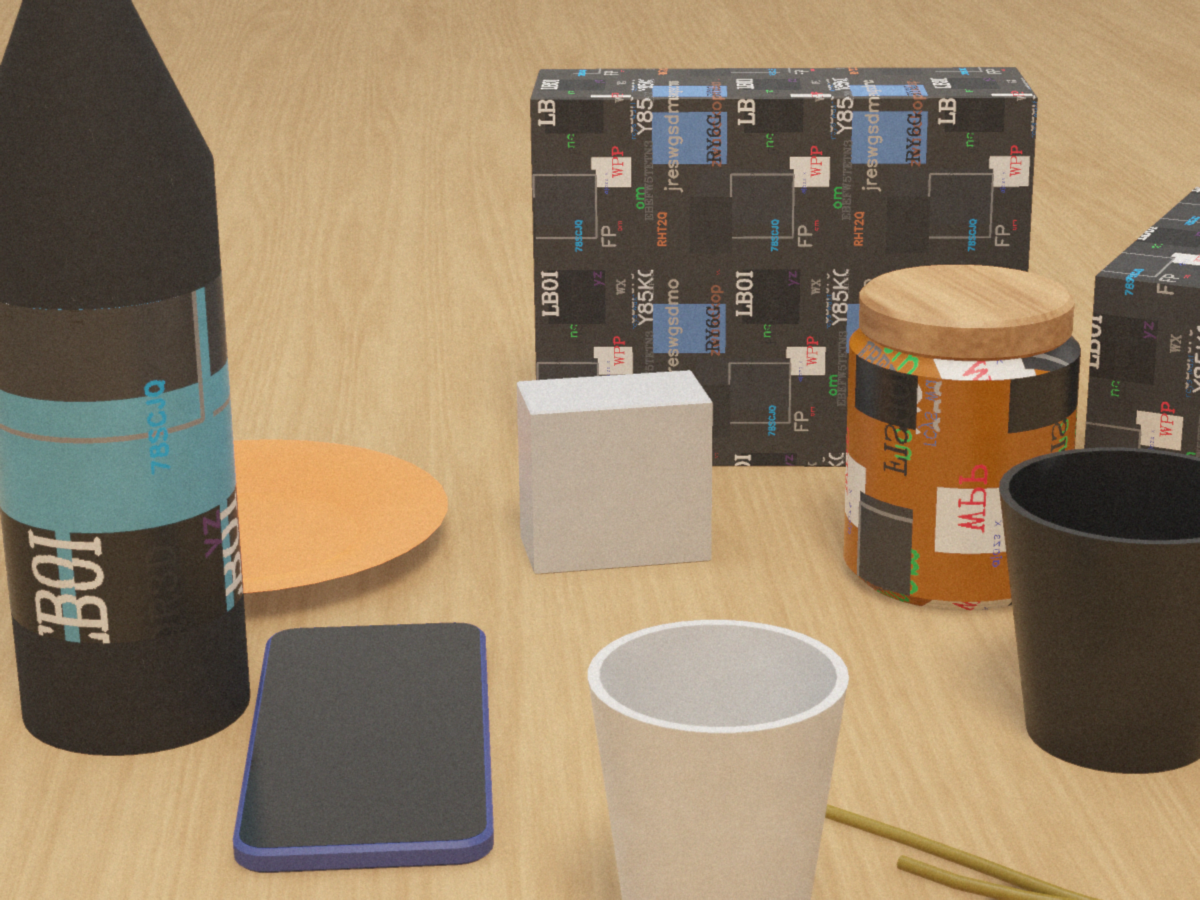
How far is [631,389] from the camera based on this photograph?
0.892 m

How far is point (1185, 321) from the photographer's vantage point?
879 mm

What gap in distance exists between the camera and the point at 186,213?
71.1 cm

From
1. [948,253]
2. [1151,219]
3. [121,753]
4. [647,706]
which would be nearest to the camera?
[647,706]

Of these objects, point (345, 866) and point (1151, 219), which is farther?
point (1151, 219)

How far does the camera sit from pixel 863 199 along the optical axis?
95.7cm

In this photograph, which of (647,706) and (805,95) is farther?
(805,95)

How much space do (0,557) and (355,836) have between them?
0.943ft

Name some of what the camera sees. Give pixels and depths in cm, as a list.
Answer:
- phone (368, 751): 73.8 cm
- box (761, 225): 96.2 cm

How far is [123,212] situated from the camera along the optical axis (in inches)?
27.42

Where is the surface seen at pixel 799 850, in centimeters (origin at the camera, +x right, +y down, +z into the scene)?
(5.3, 10.5, 61.5)

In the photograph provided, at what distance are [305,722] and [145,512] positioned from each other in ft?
0.288

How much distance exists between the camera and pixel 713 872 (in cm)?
60.8

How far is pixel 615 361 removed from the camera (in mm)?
984

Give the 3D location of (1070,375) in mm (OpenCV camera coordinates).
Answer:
(169, -27, 838)

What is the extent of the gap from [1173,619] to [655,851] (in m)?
0.194

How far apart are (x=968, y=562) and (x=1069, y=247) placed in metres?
0.528

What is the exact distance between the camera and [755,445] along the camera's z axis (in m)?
0.995
